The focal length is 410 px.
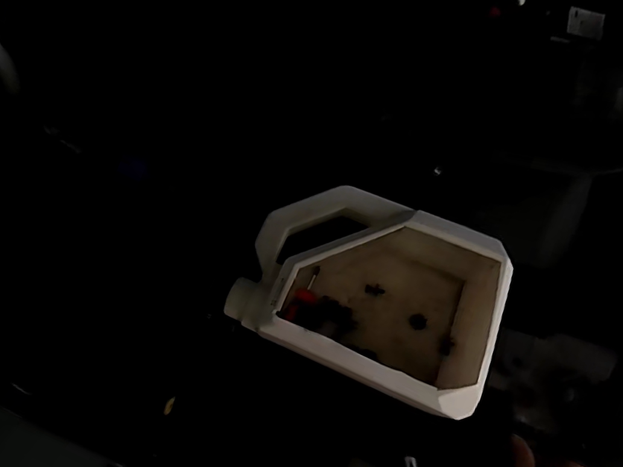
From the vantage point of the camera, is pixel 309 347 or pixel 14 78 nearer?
pixel 309 347

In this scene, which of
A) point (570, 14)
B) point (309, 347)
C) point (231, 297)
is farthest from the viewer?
point (570, 14)

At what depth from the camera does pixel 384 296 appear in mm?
536

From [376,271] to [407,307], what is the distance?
0.060m

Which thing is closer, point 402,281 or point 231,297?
point 231,297

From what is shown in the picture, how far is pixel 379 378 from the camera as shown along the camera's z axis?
0.408 meters

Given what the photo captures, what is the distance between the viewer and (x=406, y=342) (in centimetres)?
52.3

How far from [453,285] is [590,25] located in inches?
22.84

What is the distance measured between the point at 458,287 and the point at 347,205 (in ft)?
0.599

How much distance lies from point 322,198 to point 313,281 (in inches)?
4.28

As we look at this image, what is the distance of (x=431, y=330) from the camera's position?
1.713 feet

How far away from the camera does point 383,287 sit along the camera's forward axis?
21.25 inches

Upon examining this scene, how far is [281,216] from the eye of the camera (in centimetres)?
48.7

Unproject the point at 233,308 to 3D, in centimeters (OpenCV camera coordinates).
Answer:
(-8.8, 8.5, 45.1)

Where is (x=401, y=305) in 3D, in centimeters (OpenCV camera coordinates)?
(11.4, 9.4, 53.2)

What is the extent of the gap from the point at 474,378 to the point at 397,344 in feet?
0.402

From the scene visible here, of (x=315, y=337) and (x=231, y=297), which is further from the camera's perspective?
(x=231, y=297)

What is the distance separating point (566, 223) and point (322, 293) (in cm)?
38.6

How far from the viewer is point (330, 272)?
53.9 cm

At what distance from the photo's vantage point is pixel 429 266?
54.6 centimetres

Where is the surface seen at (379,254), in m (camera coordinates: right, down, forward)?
(0.090, 0.029, 0.552)

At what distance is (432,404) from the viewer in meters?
0.406

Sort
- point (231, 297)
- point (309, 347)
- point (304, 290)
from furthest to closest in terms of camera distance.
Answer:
point (304, 290) > point (231, 297) > point (309, 347)
